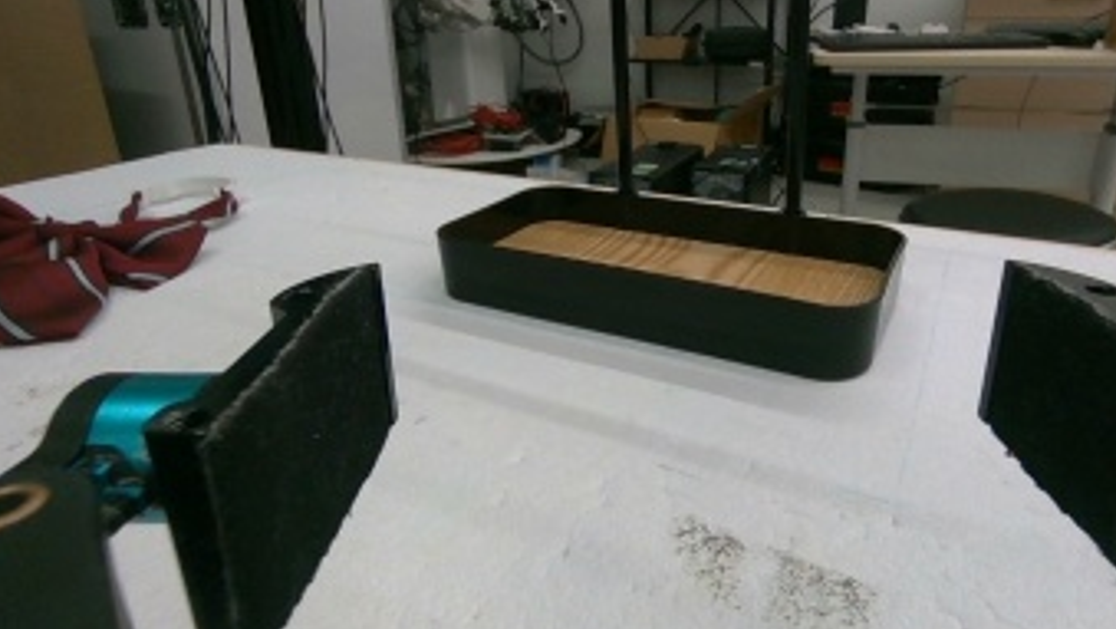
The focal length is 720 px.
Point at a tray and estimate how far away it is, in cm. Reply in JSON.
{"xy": [538, 258], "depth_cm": 29.8}
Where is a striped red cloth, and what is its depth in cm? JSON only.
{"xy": [14, 281], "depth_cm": 30.9}
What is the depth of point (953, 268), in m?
0.353
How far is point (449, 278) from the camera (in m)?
0.328
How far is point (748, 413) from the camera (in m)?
0.239
